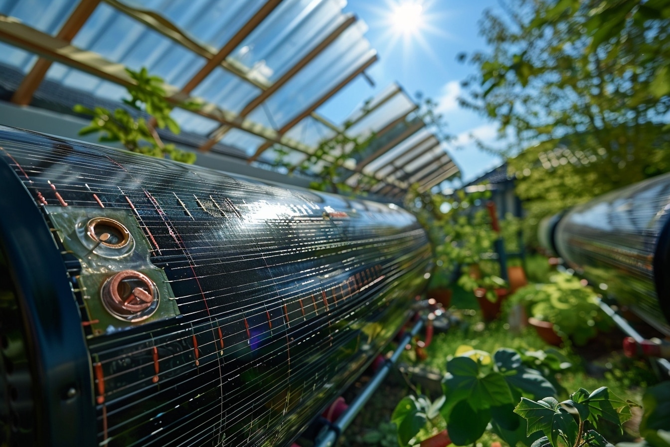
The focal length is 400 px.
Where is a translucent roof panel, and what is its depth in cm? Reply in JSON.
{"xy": [315, 78], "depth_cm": 273.0}
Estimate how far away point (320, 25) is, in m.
2.36
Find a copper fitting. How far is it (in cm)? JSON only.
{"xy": [129, 296], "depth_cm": 44.4}
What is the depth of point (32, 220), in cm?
42.2
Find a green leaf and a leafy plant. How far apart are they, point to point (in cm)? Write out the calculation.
Green leaf: pixel (602, 406), depth ≈ 51.0 cm
Leafy plant: pixel (136, 122), depth ≈ 111.1 cm
Offset in the image plane ≈ 103.9 cm
Depth offset = 111.1 − 51.0 = 60.1 cm
Total distance = √(offset in the image plane² + depth offset²) = √(103.9² + 60.1²) = 120.0 cm
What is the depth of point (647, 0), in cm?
59.4
